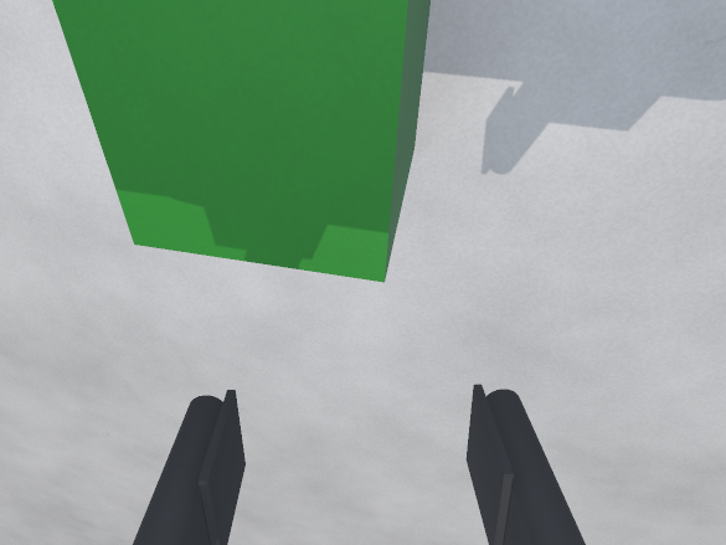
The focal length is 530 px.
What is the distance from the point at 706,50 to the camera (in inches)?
3.50

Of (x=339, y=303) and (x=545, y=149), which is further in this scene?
(x=339, y=303)

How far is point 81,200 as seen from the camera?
139 millimetres

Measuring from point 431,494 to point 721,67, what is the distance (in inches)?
6.92

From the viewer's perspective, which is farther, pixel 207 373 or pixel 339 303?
pixel 207 373

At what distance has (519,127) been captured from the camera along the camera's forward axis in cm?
10.4

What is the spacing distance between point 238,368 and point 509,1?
0.13 m

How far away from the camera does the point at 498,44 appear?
9.4 centimetres

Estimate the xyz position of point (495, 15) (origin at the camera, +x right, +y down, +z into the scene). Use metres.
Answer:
(0.023, -0.044, 0.091)

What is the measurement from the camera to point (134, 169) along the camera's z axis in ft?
0.25

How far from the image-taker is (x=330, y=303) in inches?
5.82

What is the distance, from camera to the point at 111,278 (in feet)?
0.52

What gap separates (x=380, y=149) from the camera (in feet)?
0.22

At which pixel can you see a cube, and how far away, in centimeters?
(255, 106), 6.5 centimeters

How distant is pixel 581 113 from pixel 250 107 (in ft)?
0.21

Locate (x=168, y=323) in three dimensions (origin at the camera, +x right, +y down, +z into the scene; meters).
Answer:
(-0.062, 0.016, 0.168)

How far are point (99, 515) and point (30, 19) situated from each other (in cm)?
28.5

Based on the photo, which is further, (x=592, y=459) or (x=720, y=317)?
(x=592, y=459)
